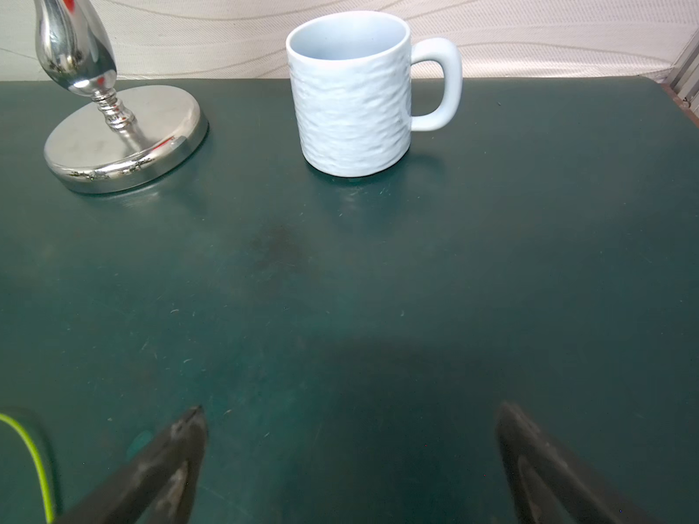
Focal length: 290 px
Q1. What is the true 3D distance from the point at (x=265, y=498) to the point at (x=553, y=207)? Answer in a sentence.
A1. The distance of the point at (x=265, y=498) from the point at (x=553, y=207) is about 0.261m.

Q2. Tell which is farther away: the point at (x=5, y=220) or the point at (x=335, y=108). Answer in a sentence.
A2. Between the point at (x=5, y=220) and the point at (x=335, y=108), the more distant from the lens is the point at (x=5, y=220).

Q3. Work out whether the point at (x=253, y=249) or the point at (x=97, y=195) is the more distant one. Answer in a sentence.
A3. Of the pair the point at (x=253, y=249) and the point at (x=97, y=195), the one farther out is the point at (x=97, y=195).

Q4. Measure the point at (x=335, y=108) to the point at (x=5, y=220), straight line. Answer in a sentence.
A4. A straight line from the point at (x=335, y=108) to the point at (x=5, y=220) would be 0.310m long.

Q5. How far back from the point at (x=429, y=313) is the point at (x=553, y=207) along the optical axis? Answer in a sentence.
A5. The difference in camera distance, the point at (x=553, y=207) minus the point at (x=429, y=313), is 0.045m.

Q6. Please report the distance between the lens and the point at (x=265, y=498). Tell me briefly.
A6. From the lens, the point at (x=265, y=498) is about 0.138m away.

Q7. What is the direct line distance between the point at (x=429, y=313) and the point at (x=97, y=195)? Answer in a sentence.
A7. In the real scene, the point at (x=429, y=313) and the point at (x=97, y=195) are separated by 0.315m, point to point.

